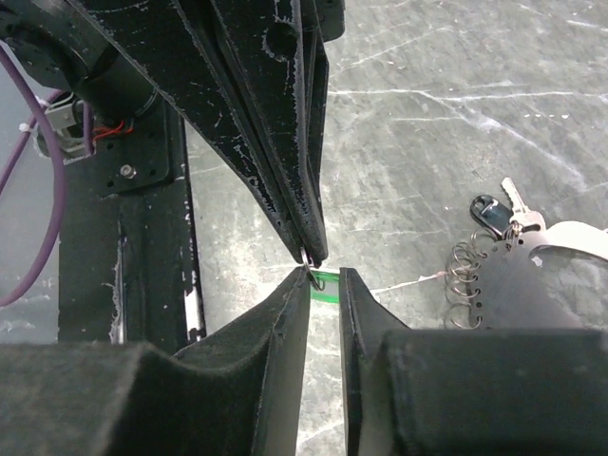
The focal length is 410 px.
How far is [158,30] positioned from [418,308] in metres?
0.25

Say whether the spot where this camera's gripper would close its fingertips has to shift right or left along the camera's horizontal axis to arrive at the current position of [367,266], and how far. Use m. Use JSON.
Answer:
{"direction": "right", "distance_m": 0.041}

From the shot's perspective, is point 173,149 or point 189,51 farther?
point 173,149

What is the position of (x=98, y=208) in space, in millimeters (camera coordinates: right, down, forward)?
(-180, -17, 380)

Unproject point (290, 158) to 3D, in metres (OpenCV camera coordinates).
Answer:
(-0.004, -0.020, 0.120)

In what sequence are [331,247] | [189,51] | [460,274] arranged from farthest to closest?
[331,247]
[460,274]
[189,51]

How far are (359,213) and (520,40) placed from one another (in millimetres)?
218

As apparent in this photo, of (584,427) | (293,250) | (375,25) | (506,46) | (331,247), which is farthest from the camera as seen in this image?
(375,25)

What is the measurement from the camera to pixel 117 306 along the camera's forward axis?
34.3cm

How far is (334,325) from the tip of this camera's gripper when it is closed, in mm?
165

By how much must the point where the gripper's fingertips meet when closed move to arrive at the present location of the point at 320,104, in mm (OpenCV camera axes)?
(-1, -66, 12)

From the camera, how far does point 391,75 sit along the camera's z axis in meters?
0.37

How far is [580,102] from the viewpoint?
319 mm

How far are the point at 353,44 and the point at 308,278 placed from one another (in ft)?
1.06

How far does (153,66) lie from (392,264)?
0.24m

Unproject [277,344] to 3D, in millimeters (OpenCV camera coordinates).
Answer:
(-5, 23, 81)

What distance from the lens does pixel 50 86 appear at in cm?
34.0

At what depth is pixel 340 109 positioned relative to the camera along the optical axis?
1.205 ft

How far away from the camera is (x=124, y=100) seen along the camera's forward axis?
0.38m

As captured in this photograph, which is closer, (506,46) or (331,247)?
(331,247)

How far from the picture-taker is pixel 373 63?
1.238 feet

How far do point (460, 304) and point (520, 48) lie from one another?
0.24 meters

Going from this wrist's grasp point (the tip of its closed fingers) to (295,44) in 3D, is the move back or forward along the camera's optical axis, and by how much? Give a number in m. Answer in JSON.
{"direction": "back", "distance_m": 0.050}

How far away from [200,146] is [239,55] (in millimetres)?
300

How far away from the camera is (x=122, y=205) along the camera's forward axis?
1.236 feet

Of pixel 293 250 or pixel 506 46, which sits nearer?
pixel 293 250

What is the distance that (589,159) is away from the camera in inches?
11.90
